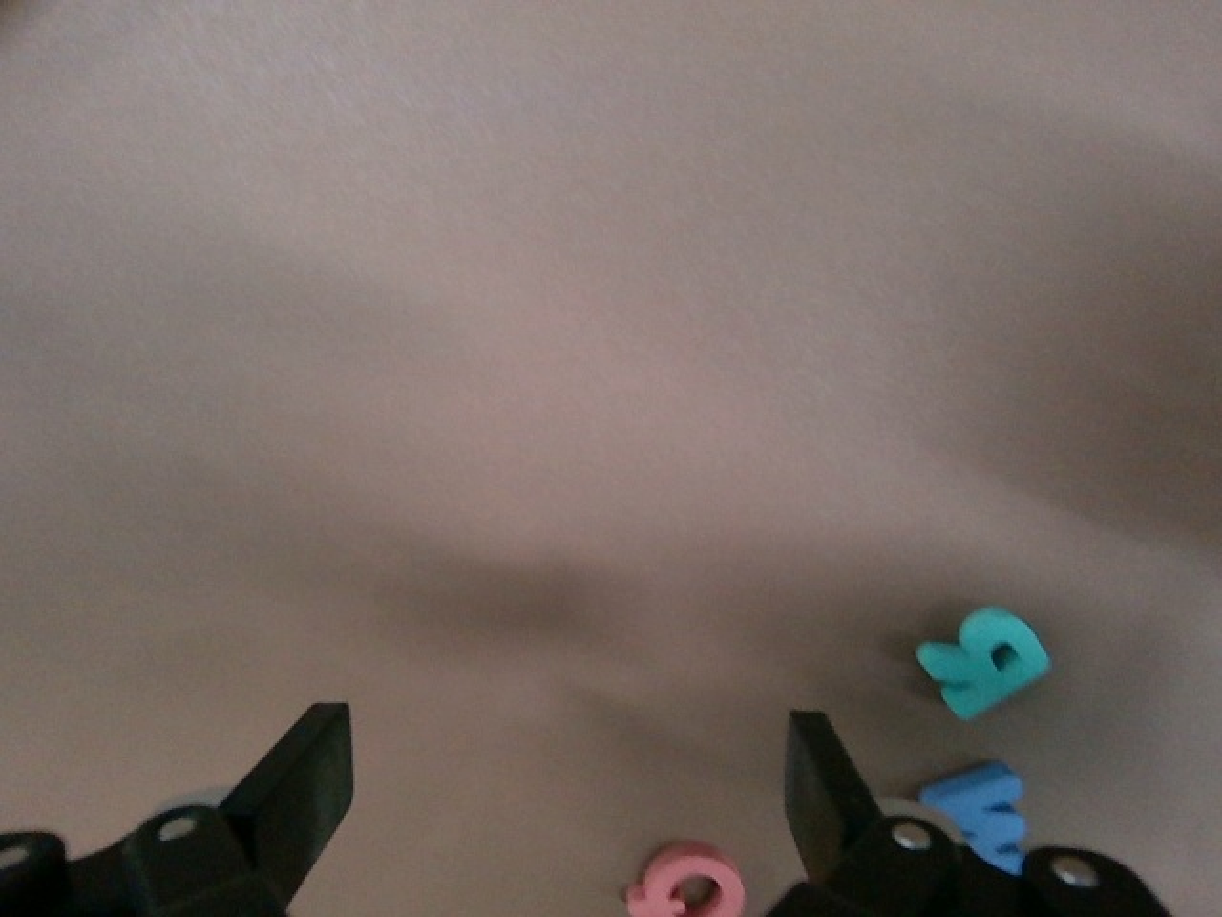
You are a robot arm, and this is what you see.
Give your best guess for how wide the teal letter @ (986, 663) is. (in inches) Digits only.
1.3
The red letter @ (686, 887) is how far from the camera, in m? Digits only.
0.251
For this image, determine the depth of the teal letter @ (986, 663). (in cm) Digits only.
23.2
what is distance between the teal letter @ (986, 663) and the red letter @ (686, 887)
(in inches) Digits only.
4.9
